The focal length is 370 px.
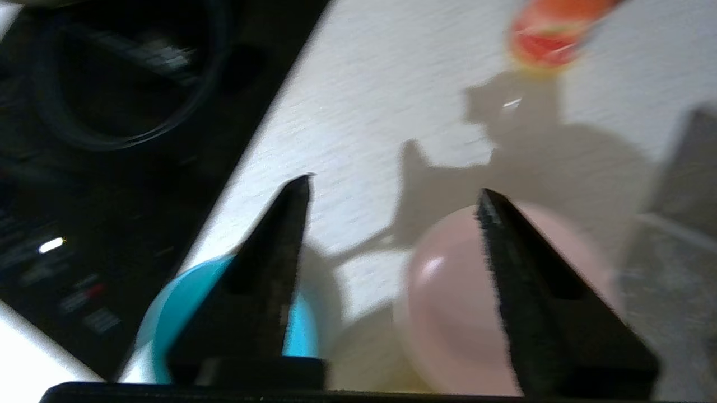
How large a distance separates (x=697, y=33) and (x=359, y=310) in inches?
12.56

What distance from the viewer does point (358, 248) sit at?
0.909 feet

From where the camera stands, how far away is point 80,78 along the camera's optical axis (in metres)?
0.33

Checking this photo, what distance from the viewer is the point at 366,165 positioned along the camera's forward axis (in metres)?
0.29

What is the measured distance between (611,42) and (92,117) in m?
0.43

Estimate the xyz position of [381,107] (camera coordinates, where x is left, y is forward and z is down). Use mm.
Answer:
(-18, 299, -80)

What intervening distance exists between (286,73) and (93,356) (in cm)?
27.2

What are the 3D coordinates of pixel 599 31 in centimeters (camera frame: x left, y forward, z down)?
(-18.4, 27.7, -13.3)

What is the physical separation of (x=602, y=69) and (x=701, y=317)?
0.19 meters

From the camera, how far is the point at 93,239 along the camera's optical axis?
29.6 cm

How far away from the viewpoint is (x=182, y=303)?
250 mm

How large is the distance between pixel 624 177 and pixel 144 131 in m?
0.38

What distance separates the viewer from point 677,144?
0.26 metres

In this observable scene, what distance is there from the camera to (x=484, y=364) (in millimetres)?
241

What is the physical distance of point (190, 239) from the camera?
0.29 metres

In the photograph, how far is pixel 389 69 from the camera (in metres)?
0.30

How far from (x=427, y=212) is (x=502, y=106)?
0.10m

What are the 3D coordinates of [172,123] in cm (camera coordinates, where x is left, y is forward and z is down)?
(15.7, 30.6, -6.9)
